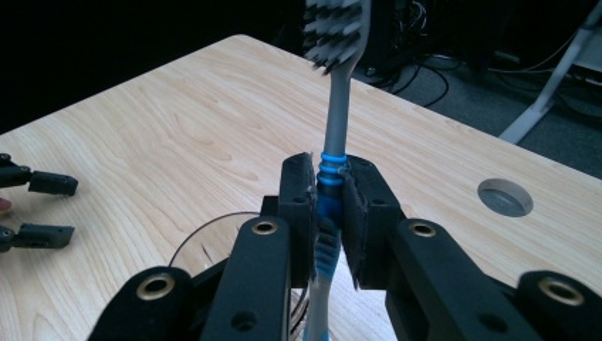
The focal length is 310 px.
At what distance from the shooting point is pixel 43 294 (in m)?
0.267

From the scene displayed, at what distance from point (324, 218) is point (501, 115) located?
1.657 metres

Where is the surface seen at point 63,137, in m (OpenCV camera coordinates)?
(-0.328, -0.046, 0.423)

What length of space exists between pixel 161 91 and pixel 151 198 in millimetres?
226

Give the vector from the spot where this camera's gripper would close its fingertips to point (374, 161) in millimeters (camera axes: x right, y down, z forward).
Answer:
(76, -17, 243)

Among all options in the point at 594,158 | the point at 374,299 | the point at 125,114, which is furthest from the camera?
the point at 594,158

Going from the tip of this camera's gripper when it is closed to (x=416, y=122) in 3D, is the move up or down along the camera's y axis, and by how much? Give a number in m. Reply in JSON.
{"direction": "up", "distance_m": 0.068}

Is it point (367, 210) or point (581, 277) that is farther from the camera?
point (581, 277)

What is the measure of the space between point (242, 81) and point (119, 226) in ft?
0.932

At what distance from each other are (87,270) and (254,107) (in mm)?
277

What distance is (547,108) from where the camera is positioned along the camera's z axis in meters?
1.387

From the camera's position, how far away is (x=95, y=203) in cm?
33.7

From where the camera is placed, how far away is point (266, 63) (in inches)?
21.05

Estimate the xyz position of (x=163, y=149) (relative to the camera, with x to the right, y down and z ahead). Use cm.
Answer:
(-17.3, -2.6, 39.1)

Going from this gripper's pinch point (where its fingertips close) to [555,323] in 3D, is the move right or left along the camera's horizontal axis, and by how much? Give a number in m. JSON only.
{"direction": "right", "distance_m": 0.032}

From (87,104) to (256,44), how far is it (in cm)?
30.4

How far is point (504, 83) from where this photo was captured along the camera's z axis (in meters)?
1.622

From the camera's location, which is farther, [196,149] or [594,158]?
[594,158]

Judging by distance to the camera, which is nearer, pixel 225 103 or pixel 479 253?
pixel 479 253

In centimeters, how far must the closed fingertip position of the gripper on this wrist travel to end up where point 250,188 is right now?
23.5

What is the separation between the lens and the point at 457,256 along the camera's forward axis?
63mm

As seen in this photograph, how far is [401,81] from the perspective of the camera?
5.557 feet

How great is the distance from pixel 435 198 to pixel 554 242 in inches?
4.09

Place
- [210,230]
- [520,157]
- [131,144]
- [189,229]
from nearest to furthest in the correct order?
1. [210,230]
2. [189,229]
3. [520,157]
4. [131,144]

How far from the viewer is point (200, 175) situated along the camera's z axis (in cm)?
35.7

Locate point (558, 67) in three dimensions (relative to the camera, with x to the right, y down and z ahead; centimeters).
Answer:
(105.5, -42.0, 125.2)

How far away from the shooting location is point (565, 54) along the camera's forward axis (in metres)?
1.216
